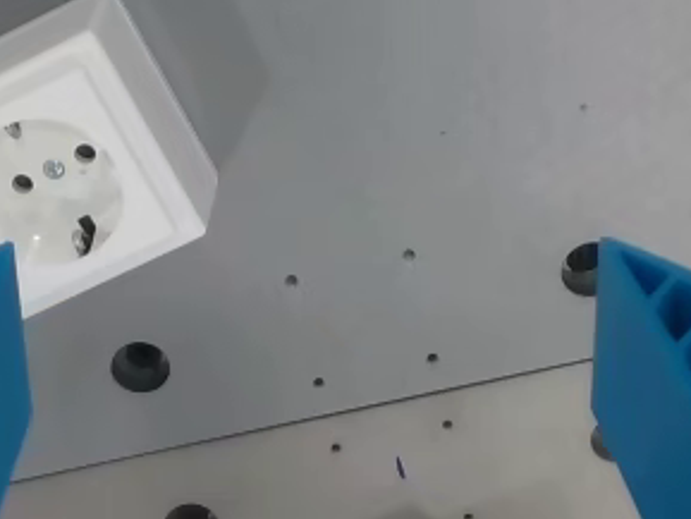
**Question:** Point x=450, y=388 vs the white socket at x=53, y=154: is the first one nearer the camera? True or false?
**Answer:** False.

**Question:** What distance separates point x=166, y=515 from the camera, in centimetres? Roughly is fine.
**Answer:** 47cm.

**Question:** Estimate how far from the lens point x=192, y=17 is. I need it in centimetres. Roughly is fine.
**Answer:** 40cm.

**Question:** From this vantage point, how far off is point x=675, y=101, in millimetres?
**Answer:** 415mm.

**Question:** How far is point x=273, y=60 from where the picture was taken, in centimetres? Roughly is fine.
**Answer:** 40cm.

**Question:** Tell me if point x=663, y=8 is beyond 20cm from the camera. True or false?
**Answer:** True.

